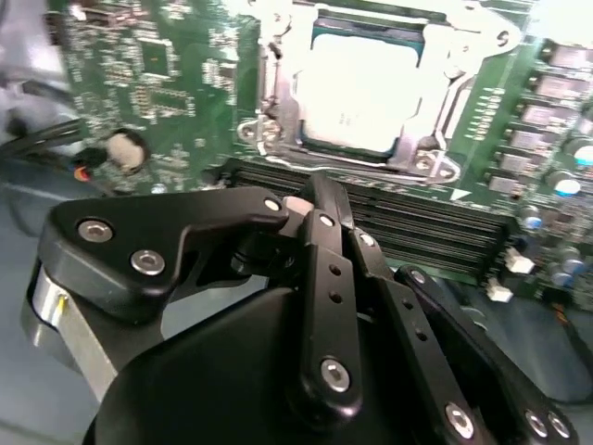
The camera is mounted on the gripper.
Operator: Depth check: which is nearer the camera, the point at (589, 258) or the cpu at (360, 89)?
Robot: the cpu at (360, 89)
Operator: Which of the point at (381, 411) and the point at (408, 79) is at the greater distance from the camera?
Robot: the point at (408, 79)
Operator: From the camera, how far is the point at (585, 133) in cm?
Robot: 14.3 cm
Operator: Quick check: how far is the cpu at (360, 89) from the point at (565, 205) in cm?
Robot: 10.6 cm
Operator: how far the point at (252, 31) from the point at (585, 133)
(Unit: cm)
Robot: 13.9 cm
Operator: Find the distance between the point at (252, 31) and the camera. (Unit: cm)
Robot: 15.0 cm
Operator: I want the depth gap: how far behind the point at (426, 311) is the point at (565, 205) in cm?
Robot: 5.0 cm
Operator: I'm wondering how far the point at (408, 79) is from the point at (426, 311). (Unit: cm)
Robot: 8.7 cm
